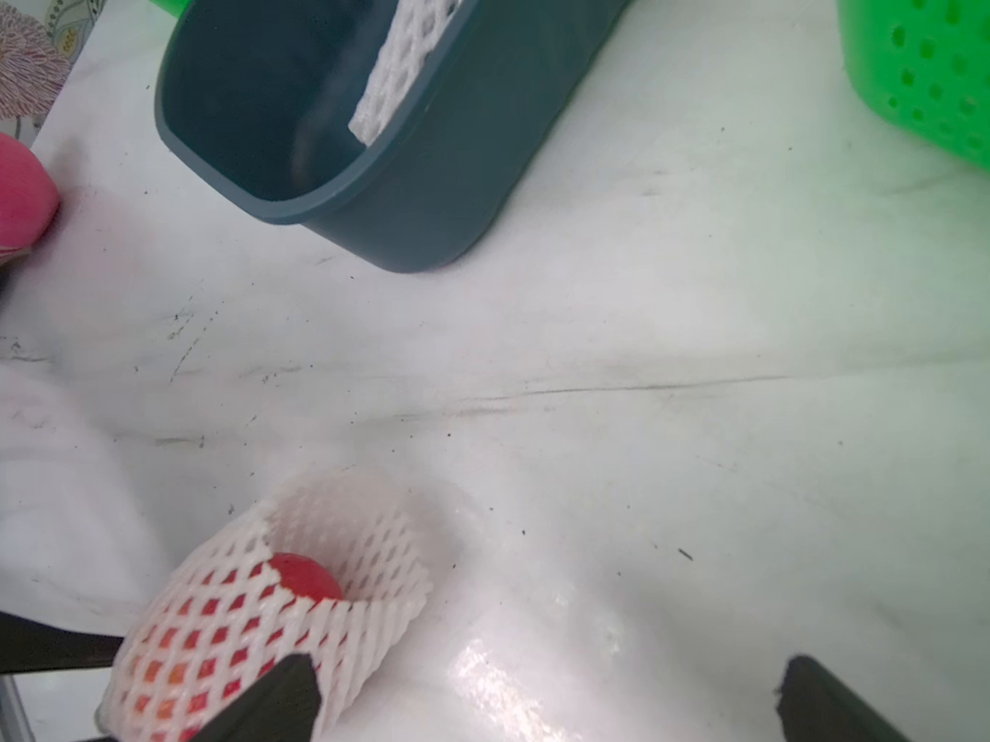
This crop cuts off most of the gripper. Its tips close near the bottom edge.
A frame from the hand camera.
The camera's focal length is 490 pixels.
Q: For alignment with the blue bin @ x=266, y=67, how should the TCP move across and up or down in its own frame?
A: 136 mm left; 123 mm up
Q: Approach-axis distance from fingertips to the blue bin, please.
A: 213 mm
